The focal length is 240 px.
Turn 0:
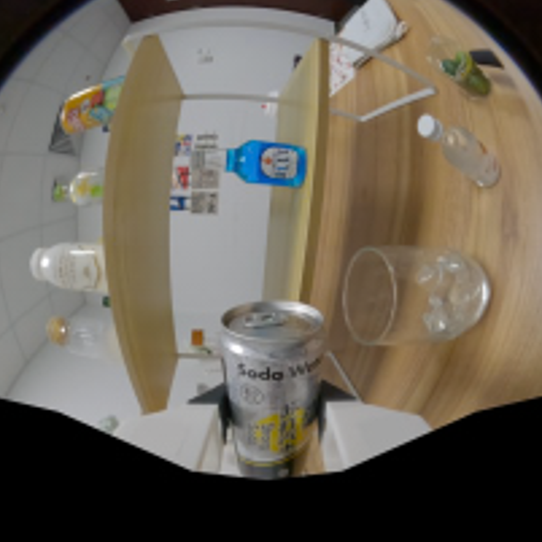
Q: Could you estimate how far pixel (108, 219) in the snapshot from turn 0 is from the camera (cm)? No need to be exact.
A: 15 cm.
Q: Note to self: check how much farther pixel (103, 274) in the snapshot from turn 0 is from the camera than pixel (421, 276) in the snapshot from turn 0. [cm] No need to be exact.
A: 7 cm.
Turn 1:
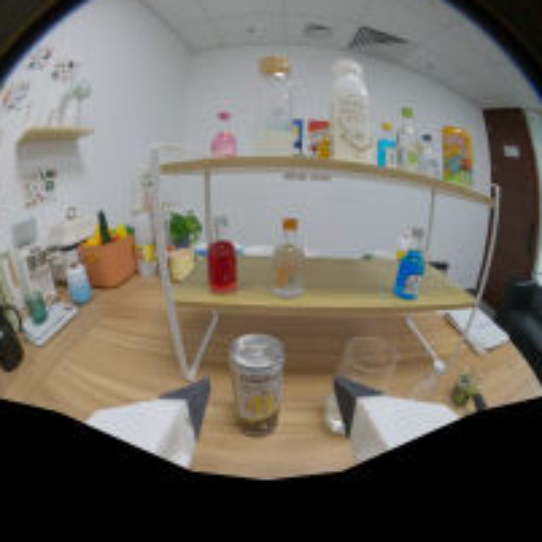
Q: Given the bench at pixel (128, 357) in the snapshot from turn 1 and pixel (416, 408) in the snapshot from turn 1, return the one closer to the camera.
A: Pixel (416, 408) in the snapshot from turn 1.
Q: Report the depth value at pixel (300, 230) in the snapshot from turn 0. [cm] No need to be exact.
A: 20 cm.
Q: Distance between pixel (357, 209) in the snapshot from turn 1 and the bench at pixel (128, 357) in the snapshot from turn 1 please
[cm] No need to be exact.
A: 207 cm.
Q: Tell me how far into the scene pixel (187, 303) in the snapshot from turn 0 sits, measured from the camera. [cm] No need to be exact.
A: 212 cm.
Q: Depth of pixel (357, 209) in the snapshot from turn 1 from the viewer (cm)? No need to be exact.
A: 199 cm.
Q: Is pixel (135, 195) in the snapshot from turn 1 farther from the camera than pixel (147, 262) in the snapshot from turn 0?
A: Yes.
